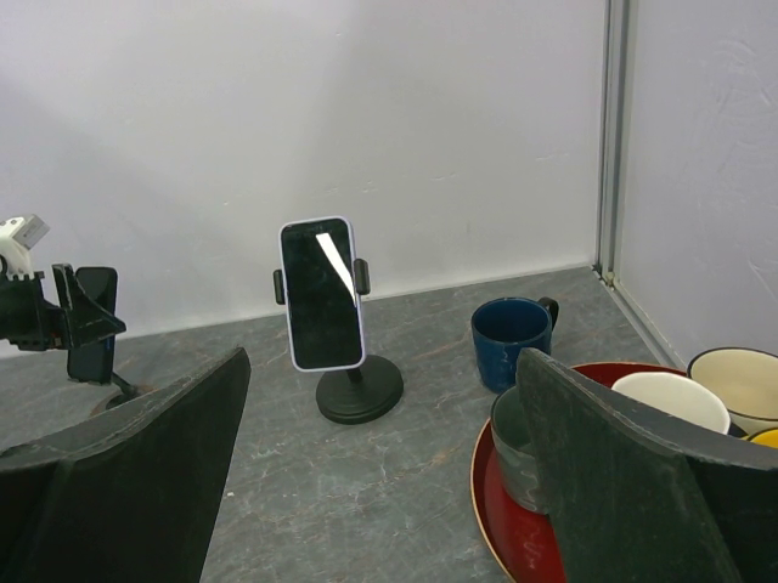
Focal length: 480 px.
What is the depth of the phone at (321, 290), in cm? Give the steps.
Real span: about 14.8 cm
Endpoints: (313, 220), (330, 369)
Apparent span = sqrt((330 - 313)^2 + (369 - 220)^2) = 150 px
Distance = focal length * real span / apparent span = 480 * 14.8 / 150 = 47.4 cm
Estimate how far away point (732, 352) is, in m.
0.42
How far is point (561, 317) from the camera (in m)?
0.66
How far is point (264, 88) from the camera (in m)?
0.66
